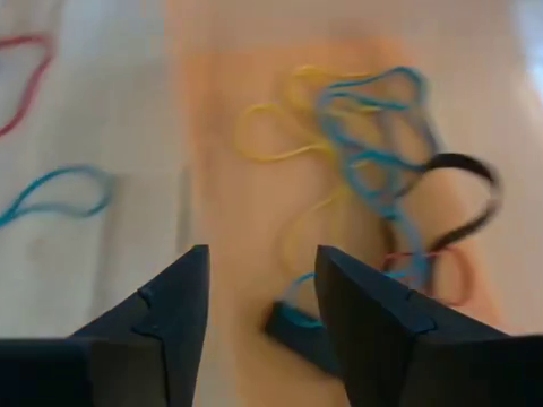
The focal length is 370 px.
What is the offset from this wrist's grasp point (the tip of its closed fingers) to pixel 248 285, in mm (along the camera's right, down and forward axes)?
(-13, 28, 99)

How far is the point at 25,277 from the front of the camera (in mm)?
184

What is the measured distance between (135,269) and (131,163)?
0.206 feet

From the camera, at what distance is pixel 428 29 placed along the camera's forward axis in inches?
11.41

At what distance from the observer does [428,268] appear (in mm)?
224

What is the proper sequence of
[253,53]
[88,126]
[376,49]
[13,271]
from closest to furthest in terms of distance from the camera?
[13,271]
[88,126]
[253,53]
[376,49]

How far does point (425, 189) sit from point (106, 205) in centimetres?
19.9

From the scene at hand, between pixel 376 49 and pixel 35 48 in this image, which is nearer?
pixel 35 48

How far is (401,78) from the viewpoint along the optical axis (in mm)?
269

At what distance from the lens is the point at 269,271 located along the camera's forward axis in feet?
0.698

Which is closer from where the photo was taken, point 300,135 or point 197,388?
point 197,388

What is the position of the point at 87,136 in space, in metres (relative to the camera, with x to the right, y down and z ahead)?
(-0.110, -0.040, 0.211)

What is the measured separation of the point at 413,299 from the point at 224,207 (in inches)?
5.99

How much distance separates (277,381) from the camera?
199 mm

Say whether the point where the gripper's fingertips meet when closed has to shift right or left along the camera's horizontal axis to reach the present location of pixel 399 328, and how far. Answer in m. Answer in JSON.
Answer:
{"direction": "right", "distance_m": 0.023}

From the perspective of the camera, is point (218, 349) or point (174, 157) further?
point (174, 157)

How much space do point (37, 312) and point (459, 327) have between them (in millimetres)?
195

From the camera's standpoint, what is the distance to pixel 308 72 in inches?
9.99

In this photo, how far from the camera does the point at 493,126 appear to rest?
0.278 meters

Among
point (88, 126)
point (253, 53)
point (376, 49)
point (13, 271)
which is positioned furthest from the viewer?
point (376, 49)

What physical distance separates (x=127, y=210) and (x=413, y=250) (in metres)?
0.167

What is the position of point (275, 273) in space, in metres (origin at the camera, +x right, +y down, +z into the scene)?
(0.002, 0.040, 0.213)

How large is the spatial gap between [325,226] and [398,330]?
159 mm

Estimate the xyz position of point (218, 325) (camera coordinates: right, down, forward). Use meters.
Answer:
(-0.029, 0.066, 0.200)

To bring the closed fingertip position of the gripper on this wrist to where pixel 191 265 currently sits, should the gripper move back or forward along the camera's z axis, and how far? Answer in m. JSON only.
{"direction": "back", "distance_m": 0.023}

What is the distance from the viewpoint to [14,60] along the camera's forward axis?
213mm

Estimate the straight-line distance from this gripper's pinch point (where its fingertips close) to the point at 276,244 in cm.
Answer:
10.8
